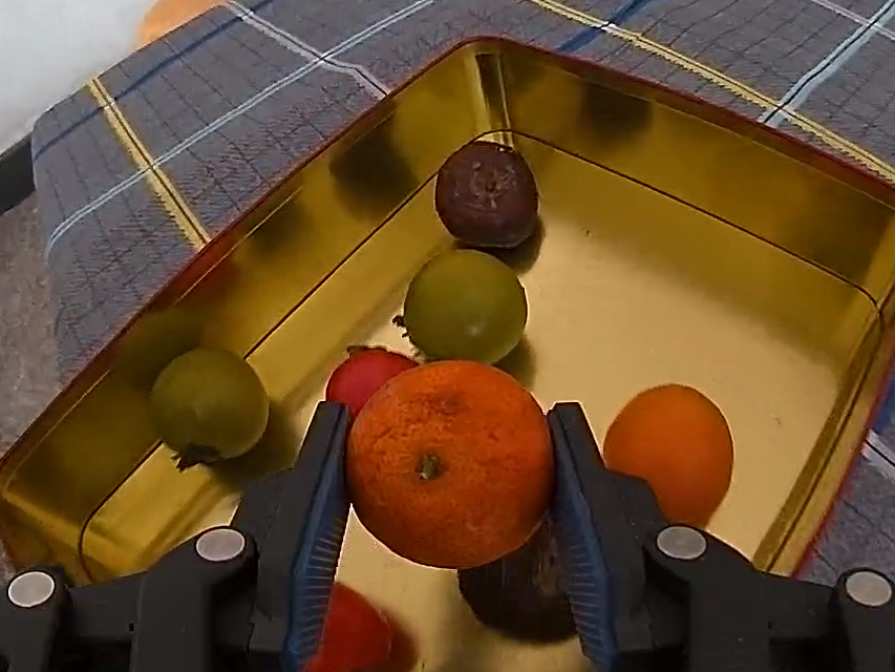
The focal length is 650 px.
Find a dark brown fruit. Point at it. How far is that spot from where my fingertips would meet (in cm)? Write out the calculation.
Where the fingertips would meet: pixel (452, 432), depth ≈ 12.9 cm
Dark brown fruit: pixel (482, 193), depth ≈ 21.4 cm
Forward = object depth - fingertip depth = 21.4 - 12.9 = 8.5 cm
Right of the fingertips ≈ 1.1 cm
Down from the fingertips ≈ -5.7 cm
Distance = sqrt(forward^2 + right^2 + down^2) = sqrt(8.5^2 + 1.1^2 + (-5.7)^2) = 10.3 cm
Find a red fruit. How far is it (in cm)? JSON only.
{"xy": [359, 653], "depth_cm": 12.9}
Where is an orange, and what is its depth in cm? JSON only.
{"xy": [668, 440], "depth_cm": 14.3}
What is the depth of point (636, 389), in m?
0.183
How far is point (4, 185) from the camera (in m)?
1.401
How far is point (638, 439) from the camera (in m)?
0.147
